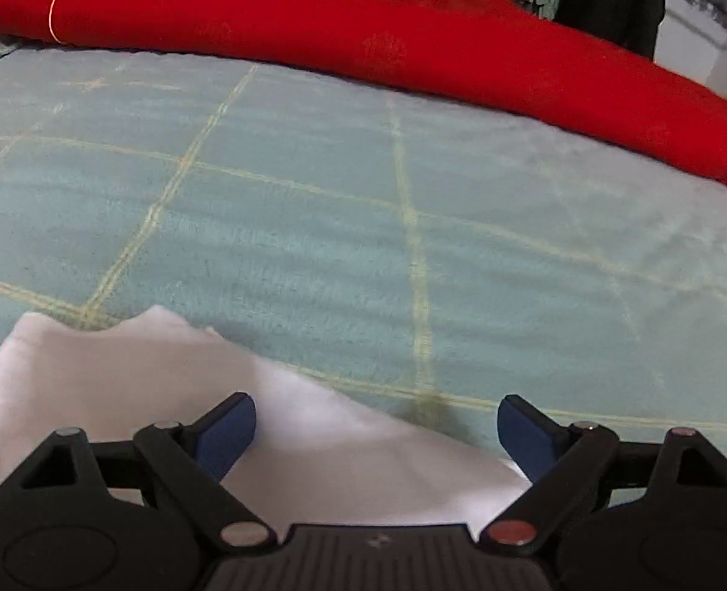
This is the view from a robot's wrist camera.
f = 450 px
The white garment seen at (x=140, y=389) sits 0.144 m from the camera.
Of the two, the spot at pixel (x=332, y=152) and the long red quilt roll seen at (x=384, y=35), the farther is the long red quilt roll seen at (x=384, y=35).
The estimated depth of the spot at pixel (x=383, y=146) from the camera is 0.353 m.
Seen from the camera, the spot at pixel (x=515, y=253) lies at a depth of 0.283 m.
The scene depth at the spot at pixel (x=178, y=100) is 0.350 m.
